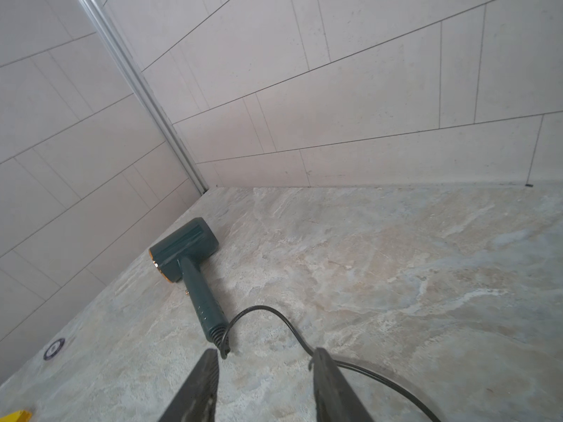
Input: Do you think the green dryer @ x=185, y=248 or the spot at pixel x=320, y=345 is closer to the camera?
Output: The spot at pixel x=320, y=345
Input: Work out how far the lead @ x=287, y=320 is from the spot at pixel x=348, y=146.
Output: ~12.3 inches
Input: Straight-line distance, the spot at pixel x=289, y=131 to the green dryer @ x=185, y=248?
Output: ~11.8 inches
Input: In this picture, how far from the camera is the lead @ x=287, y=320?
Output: ~11.3 inches
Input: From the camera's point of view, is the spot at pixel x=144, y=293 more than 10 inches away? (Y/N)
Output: Y
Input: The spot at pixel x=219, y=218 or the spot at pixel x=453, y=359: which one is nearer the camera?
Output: The spot at pixel x=453, y=359
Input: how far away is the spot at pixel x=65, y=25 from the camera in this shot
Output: ~20.2 inches
